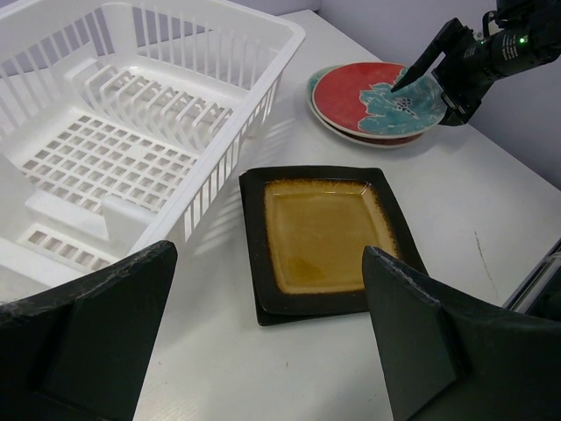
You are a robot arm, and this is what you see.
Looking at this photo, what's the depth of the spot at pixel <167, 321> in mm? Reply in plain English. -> Relative to the camera, the spot at pixel <167, 321> sits at a depth of 353 millimeters.
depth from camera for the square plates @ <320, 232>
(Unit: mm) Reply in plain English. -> The photo places the square plates @ <320, 232> at a depth of 427 millimeters.
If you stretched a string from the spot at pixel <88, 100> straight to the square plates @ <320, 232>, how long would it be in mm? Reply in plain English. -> The real-world distance between the spot at pixel <88, 100> and the square plates @ <320, 232> is approximately 375 millimeters.
